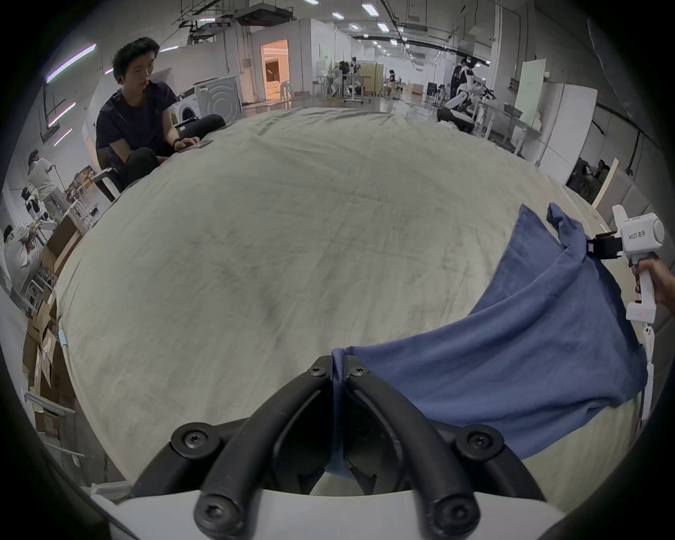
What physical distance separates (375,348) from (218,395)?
115mm

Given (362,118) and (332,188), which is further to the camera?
(362,118)

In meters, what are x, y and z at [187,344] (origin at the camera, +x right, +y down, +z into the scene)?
(-0.121, 0.059, 0.125)

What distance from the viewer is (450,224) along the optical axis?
0.687 ft

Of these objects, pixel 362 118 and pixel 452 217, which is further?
pixel 362 118

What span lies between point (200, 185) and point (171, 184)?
122 mm

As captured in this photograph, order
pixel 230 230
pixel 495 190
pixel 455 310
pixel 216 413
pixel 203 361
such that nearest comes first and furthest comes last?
pixel 216 413 → pixel 203 361 → pixel 455 310 → pixel 230 230 → pixel 495 190

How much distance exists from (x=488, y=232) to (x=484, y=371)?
0.17 metres

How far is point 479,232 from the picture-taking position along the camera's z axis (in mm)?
203

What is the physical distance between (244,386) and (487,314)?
0.620ft

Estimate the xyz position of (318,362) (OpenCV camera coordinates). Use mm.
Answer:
(-10, 49, 99)

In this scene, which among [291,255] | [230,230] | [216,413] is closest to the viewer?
[216,413]

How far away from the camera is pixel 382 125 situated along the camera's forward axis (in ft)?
1.60

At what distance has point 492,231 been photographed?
0.21m

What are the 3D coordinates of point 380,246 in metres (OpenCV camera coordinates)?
(0.041, -0.023, 0.186)

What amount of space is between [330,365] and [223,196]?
270mm

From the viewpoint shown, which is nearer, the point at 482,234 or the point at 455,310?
the point at 455,310

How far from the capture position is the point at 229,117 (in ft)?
5.28

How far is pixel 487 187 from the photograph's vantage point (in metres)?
0.28

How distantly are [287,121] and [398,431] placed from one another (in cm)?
74.5

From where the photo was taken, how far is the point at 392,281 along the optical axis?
0.531ft

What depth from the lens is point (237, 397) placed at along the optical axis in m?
0.11

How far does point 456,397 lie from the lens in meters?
0.10
